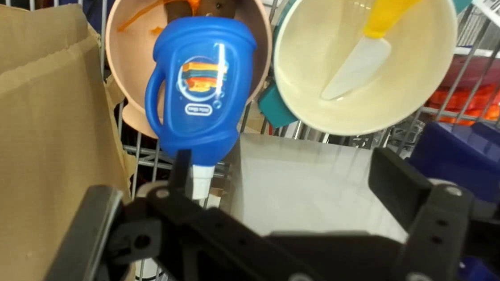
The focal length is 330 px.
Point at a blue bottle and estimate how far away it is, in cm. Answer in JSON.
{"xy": [205, 45], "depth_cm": 21.6}
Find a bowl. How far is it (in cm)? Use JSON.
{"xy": [324, 11], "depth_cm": 25.3}
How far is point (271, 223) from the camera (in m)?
0.220
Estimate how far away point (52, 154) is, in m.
0.220
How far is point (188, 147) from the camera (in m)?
0.218
